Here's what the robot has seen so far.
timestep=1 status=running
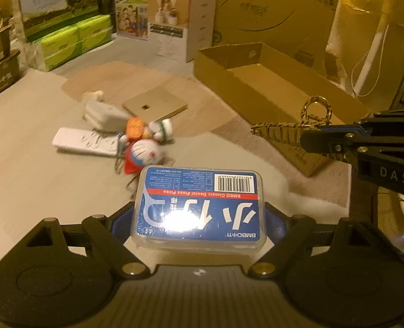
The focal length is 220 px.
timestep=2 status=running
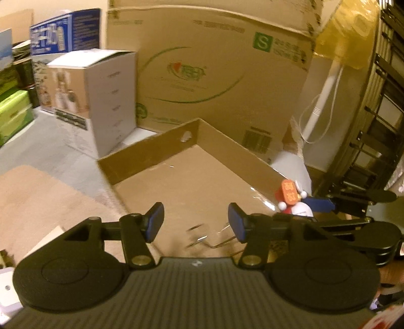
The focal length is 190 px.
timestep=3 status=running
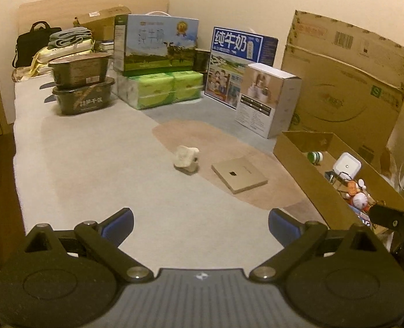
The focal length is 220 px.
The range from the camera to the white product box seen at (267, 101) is 552 millimetres.
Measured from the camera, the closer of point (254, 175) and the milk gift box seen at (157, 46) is point (254, 175).
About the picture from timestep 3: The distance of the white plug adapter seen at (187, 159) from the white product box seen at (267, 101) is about 294 millimetres.
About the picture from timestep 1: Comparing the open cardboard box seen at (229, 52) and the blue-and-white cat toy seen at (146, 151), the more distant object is the open cardboard box.
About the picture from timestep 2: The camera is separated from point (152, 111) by 387 millimetres.
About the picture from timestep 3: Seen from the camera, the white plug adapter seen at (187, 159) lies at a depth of 413 millimetres.
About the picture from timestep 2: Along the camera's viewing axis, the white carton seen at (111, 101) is 301 millimetres out.
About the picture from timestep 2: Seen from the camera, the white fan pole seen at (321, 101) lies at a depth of 652 millimetres.
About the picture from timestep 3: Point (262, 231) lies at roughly 331 millimetres from the camera.
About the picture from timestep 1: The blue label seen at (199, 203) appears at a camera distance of 130 millimetres.
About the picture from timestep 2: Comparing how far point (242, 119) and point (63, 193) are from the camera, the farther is point (242, 119).
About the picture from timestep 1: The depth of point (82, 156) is 299 millimetres.
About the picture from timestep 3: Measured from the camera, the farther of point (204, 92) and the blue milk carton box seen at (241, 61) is point (204, 92).
